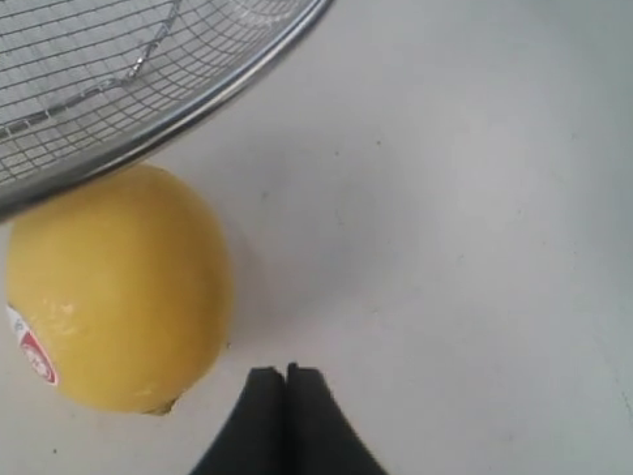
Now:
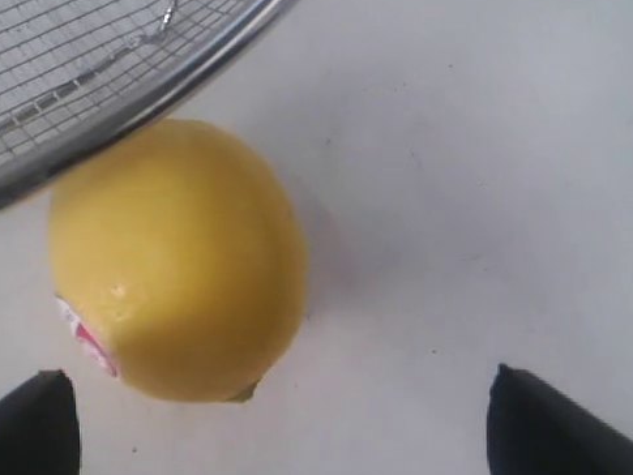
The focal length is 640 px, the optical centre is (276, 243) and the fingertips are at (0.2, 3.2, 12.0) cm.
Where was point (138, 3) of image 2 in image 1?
[114, 49]
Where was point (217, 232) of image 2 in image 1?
[161, 267]
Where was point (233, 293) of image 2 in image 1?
[167, 318]
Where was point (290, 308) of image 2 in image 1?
[213, 336]
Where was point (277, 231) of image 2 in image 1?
[211, 270]
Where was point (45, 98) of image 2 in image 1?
[16, 124]
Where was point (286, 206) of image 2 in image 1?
[222, 248]
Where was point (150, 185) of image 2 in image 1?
[108, 221]
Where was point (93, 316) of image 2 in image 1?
[41, 327]
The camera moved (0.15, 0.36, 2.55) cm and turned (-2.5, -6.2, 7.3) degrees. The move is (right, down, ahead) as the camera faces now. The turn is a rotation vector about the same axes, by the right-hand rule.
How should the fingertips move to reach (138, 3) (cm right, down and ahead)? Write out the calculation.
In image 1: (114, 49)
Lens distortion: small
Without the rotation = (114, 49) rotated by (2.5, 6.2, -7.3) degrees = (160, 41)
Shift in y = 41 - 3 = 38 px
Pixels from centre = 41 - 243 = -202 px
Depth = (focal length * move down - pixels from centre * move ahead) / shift = (640 * 0.36 - (-202) * 2.55) / 38 = (230.4 - (-515.1)) / 38 = 745.5 / 38 = 19.6 cm
Right of the camera = (x - centre x) * depth / focal length = (138 - 276) * 19.6 / 640 = -4.2 cm
Down from the camera = (y - centre y) * depth / focal length = (3 - 243) * 19.6 / 640 = -7.3 cm
Offset = (right, down, depth) - fingertips = (-4.2, -7.3, 19.6) - (0.2, 3.2, 12.0) = (-4.4, -10.5, 7.6) cm
Between the fingers? no
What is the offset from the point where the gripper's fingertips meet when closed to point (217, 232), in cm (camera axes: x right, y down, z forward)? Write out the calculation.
In image 1: (161, 267)
Lens distortion: small, but the shift is too small to rely on once the turn is undone
Depth: about 12.9 cm
Right of the camera = (x - centre x) * depth / focal length = (217 - 276) * 12.9 / 640 = -1.2 cm
Down from the camera = (y - centre y) * depth / focal length = (232 - 243) * 12.9 / 640 = -0.2 cm
Offset = (right, down, depth) - fingertips = (-1.2, -0.2, 12.9) - (0.2, 3.2, 12.0) = (-1.4, -3.4, 0.9) cm
Between the fingers? no
